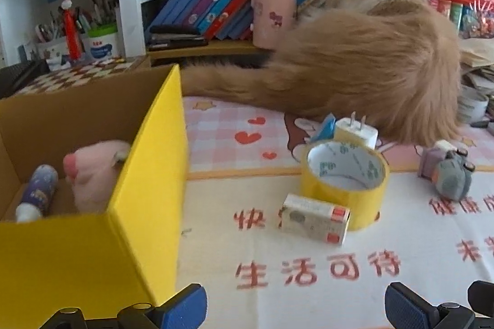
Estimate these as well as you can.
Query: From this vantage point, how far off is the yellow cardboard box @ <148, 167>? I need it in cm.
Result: 18.6 centimetres
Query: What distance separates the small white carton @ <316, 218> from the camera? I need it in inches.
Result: 10.6 inches
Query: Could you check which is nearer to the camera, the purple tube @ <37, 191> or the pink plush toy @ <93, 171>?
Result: the pink plush toy
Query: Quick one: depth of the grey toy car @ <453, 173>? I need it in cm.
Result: 31.6 centimetres
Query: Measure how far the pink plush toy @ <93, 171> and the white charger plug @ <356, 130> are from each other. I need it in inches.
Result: 9.8 inches
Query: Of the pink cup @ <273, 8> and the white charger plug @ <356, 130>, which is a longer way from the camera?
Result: the pink cup
